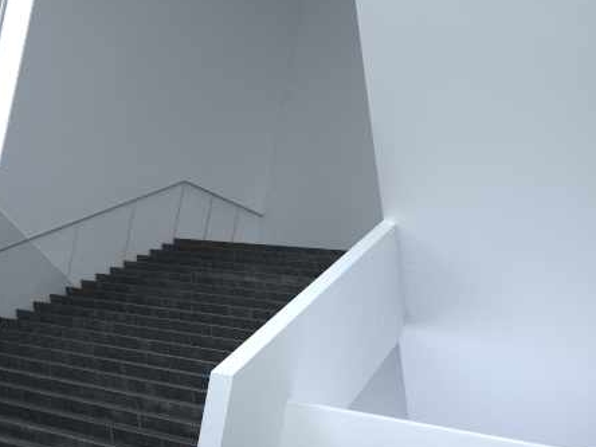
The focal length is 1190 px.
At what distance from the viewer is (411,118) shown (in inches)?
587

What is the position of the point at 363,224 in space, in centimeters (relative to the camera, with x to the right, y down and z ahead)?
(132, 3, 2392)

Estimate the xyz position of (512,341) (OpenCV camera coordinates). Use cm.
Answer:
(301, 166, 1657)

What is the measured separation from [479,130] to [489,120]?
28 cm

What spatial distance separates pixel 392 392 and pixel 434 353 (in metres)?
4.35

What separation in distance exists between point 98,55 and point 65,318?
4668mm

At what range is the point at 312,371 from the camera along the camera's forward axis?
537 inches

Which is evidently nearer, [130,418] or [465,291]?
[130,418]

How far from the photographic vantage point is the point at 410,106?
48.5 feet

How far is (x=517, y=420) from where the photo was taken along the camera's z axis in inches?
705

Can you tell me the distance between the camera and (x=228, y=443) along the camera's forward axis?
11.2 m

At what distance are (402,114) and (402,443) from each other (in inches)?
190

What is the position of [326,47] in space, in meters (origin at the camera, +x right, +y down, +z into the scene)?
(0.63, -3.78, 25.61)

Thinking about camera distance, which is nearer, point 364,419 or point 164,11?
point 364,419

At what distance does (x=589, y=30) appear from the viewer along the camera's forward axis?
1178 cm

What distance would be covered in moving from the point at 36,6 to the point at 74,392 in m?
6.68

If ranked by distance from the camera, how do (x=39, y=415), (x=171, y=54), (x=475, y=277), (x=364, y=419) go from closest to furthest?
1. (x=364, y=419)
2. (x=39, y=415)
3. (x=475, y=277)
4. (x=171, y=54)

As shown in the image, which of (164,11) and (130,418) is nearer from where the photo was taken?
(130,418)

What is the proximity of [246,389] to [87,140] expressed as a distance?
940 centimetres

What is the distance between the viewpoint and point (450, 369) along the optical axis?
18.4 m

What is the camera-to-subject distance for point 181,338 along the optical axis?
16.3 metres

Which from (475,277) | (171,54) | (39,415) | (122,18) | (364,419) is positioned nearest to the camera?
(364,419)

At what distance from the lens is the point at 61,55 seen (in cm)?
1909
